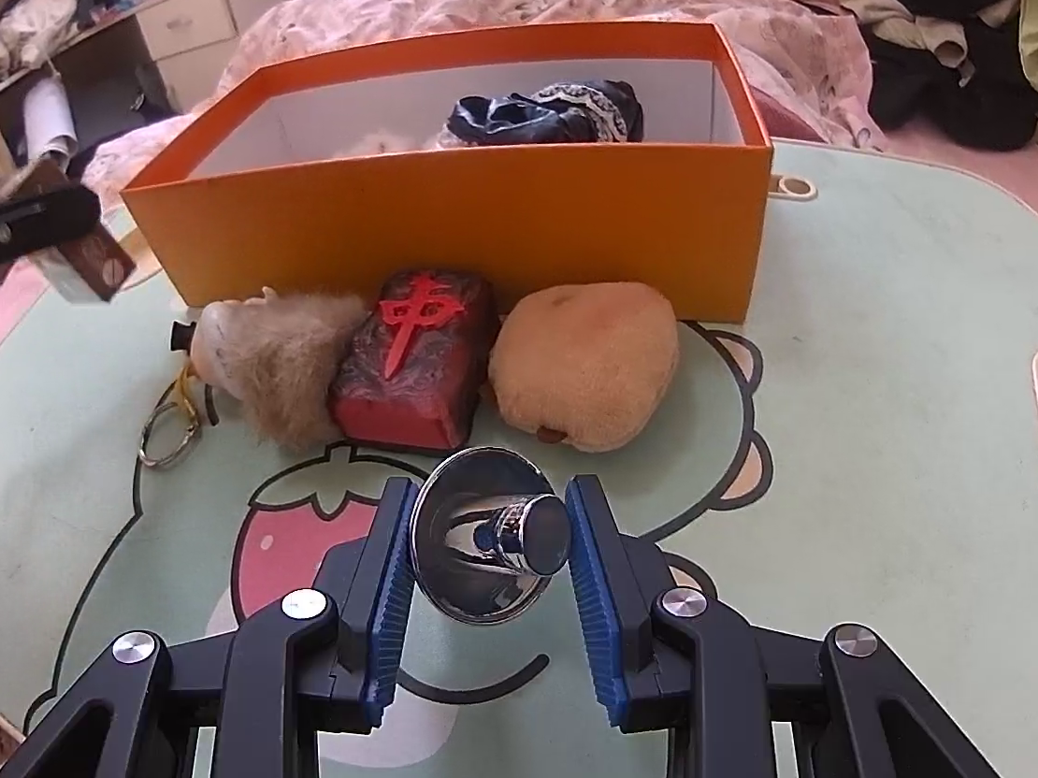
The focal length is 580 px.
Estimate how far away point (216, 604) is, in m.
0.14
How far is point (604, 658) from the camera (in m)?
0.07
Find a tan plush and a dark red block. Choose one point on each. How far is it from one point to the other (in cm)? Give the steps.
Tan plush: at (583, 357), depth ~ 14.7 cm
Dark red block: at (410, 379), depth ~ 15.5 cm
Difference across the image ~ 4.6 cm
Depth difference = 15.5 - 14.7 = 0.8 cm
Distance = sqrt(difference across the image**2 + depth difference**2) = sqrt(4.6**2 + 0.8**2) = 4.7 cm
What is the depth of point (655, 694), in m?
0.07
